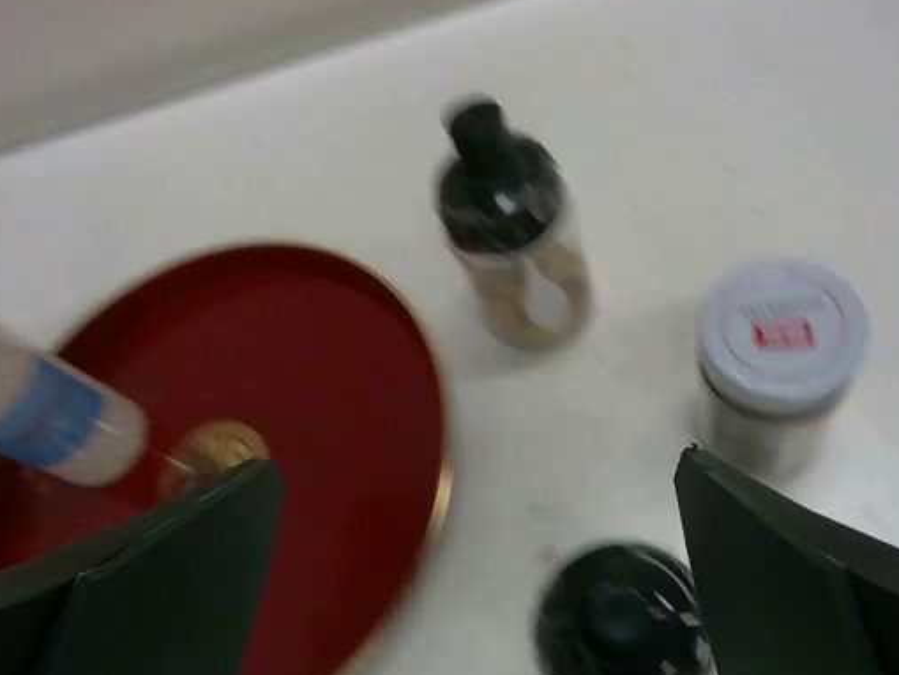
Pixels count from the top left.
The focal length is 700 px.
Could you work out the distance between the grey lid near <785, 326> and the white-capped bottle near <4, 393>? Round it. approximately 14 in
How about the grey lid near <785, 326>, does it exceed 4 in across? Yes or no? no
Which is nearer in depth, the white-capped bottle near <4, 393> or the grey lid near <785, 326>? the grey lid
